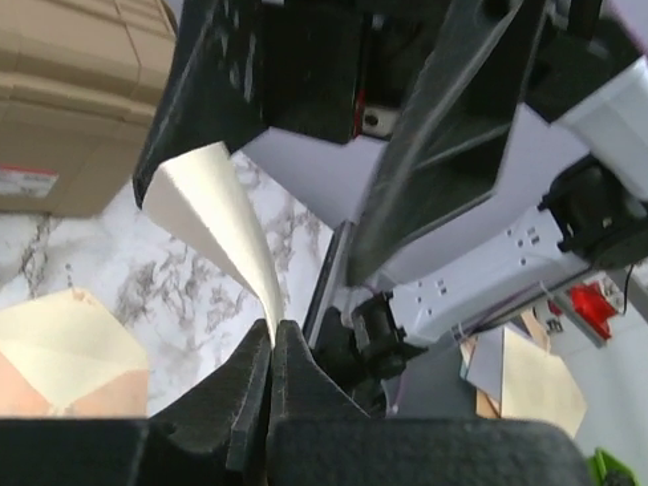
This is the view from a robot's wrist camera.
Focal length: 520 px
How much distance separates the camera from pixel (554, 67) in inches? Format: JSON
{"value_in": 11}

Need depth of pixel (156, 387) from the camera. Use inches. Format: JSON
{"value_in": 20}

Is pixel (92, 291) or is pixel (414, 98) the farther one from the camera? Format: JSON
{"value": "pixel (92, 291)"}

Compute the norm of the vector from pixel (554, 67) to pixel (157, 122). Use inches. Format: JSON
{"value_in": 8}

Depth estimate for pixel (406, 194), please. Use inches. Format: JSON
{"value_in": 6}

I want the one farther from the camera, pixel (157, 122) or pixel (68, 259). Format: JSON
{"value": "pixel (68, 259)"}

